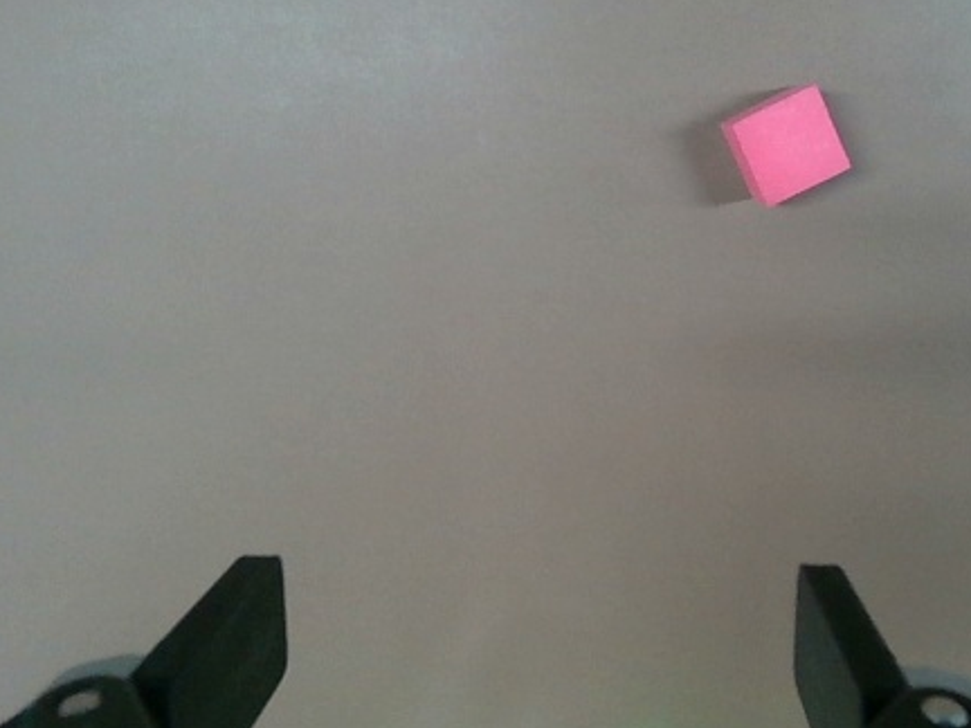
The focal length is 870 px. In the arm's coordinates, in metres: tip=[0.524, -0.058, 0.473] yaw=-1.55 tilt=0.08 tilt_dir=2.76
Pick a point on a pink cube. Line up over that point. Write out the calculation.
Pink cube: at (790, 144)
Going straight down, the gripper lands at: (602, 263)
Offset right in the picture: about 0.124 m
Offset up in the picture: about 0.084 m
Picture right, in the arm's axes = (cos(yaw), sin(yaw)) = (cos(-1.55), sin(-1.55)) = (0.021, -1.000)
Picture up, in the arm's axes = (-sin(yaw), cos(yaw)) = (1.000, 0.021)
Move = offset right * picture right + offset up * picture up = 0.124 * (0.021, -1.000) + 0.084 * (1.000, 0.021) = (0.087, -0.122) m
Goal = tip + move = (0.524, -0.058) + (0.087, -0.122) = (0.611, -0.180) m
Length of the move = sqrt(0.087^2 + (-0.122)^2) = 0.150 m
Already lined up (within 0.02 m)? 0.150 >= 0.02, so no
